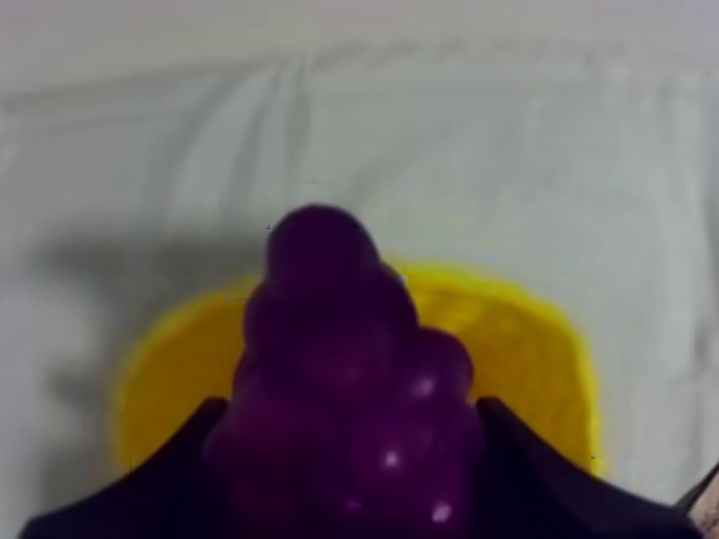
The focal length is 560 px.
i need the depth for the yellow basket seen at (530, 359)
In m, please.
It's about 0.251 metres away.

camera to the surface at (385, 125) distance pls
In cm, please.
It's roughly 36.7 centimetres from the lens.

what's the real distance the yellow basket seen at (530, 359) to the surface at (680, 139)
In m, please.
approx 0.244 metres

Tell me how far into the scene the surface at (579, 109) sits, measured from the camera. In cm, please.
That's 37.0 centimetres.

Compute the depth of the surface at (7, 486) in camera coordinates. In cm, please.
About 32.7 centimetres from the camera.

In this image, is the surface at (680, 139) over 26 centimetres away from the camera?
yes

